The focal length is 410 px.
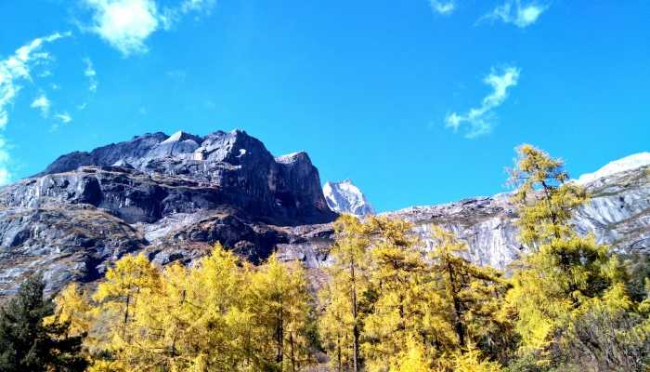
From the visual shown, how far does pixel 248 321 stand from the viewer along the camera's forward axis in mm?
18344

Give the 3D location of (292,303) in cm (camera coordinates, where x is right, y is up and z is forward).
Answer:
(-191, -681, 2372)

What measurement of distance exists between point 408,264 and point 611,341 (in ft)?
33.6

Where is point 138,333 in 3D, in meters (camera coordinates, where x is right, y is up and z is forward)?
(-8.75, -6.92, 19.25)

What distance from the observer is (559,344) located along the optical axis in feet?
45.5

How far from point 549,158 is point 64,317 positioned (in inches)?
1222

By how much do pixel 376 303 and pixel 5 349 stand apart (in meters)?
17.2

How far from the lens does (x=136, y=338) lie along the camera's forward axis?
18.7 m

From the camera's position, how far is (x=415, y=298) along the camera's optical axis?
768 inches

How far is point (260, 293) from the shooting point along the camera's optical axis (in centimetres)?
2289

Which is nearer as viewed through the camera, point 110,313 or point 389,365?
point 389,365

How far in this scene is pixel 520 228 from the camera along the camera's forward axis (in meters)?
20.5

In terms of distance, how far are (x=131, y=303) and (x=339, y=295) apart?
12831 mm

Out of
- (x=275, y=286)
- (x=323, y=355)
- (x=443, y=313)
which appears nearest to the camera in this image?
(x=443, y=313)

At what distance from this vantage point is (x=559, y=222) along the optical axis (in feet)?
64.3

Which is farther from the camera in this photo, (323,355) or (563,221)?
(323,355)

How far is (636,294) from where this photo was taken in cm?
4534

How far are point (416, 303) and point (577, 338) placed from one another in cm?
799

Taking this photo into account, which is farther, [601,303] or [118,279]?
[118,279]

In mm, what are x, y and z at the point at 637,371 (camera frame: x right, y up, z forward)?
(8086, -4794, 10594)

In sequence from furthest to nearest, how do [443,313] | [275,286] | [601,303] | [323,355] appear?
[323,355] → [275,286] → [443,313] → [601,303]

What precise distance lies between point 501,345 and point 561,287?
17185 mm

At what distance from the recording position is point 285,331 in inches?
1026
